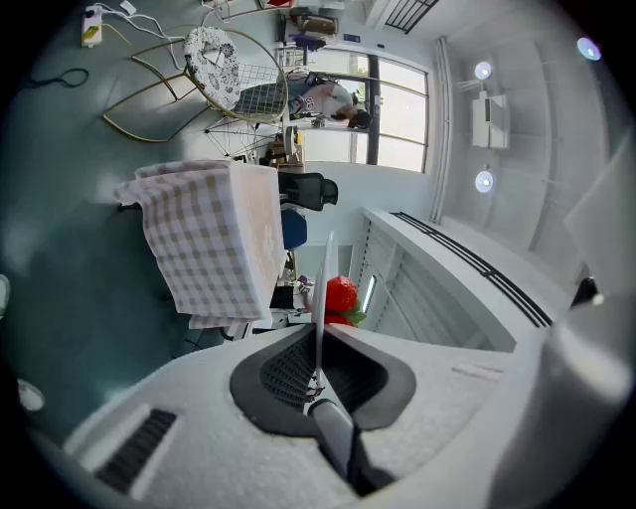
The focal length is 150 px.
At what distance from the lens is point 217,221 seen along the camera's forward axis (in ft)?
1.281

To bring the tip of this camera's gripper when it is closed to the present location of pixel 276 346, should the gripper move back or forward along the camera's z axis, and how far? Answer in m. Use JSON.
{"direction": "back", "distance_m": 0.036}

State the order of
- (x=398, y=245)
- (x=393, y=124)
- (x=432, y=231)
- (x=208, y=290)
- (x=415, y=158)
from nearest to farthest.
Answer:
(x=208, y=290) → (x=398, y=245) → (x=432, y=231) → (x=393, y=124) → (x=415, y=158)

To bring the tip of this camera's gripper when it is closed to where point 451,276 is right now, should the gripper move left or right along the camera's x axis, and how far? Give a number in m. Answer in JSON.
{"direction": "right", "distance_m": 1.467}

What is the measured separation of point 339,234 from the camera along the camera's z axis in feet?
15.505

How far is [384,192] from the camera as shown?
4.096 metres

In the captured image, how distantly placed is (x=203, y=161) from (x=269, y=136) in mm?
3561

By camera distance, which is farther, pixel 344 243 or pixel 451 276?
pixel 344 243

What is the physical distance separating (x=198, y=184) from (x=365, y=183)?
4396mm

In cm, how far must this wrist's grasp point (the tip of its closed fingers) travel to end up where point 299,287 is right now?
224.2

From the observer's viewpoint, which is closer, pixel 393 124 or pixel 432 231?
pixel 432 231

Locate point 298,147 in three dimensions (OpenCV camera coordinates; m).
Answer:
(-0.472, -2.493, 3.137)

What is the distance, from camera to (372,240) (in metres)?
4.455

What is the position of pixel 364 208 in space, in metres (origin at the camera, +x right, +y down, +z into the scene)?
(1.353, -1.300, 4.241)

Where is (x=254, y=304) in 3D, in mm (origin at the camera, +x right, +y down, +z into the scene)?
(-259, 215, 566)

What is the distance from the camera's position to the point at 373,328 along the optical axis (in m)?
4.105

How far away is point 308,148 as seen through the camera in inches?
149.34

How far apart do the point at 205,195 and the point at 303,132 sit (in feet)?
14.889

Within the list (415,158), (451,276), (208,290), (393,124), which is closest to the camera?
(208,290)

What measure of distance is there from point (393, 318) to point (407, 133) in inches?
209.97

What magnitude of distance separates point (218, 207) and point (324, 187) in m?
1.196

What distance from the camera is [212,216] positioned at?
381mm

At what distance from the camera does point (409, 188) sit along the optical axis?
4025mm

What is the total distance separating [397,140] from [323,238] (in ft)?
12.674

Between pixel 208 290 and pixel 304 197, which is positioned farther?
pixel 304 197

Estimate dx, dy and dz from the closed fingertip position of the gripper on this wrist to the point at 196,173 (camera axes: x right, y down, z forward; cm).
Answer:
(-34.3, -26.9, 20.6)

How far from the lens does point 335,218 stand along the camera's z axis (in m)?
4.447
